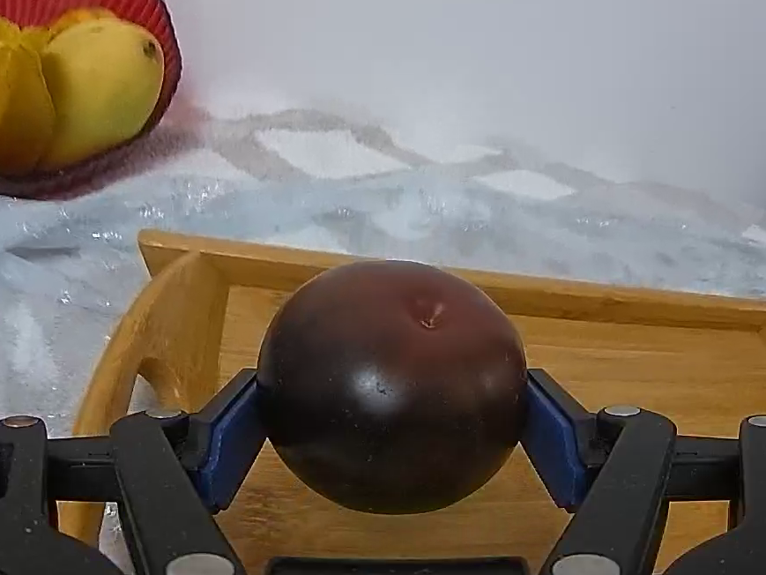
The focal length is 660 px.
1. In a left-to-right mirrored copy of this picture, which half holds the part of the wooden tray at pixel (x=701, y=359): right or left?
Left
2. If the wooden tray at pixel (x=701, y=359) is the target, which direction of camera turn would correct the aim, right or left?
Right
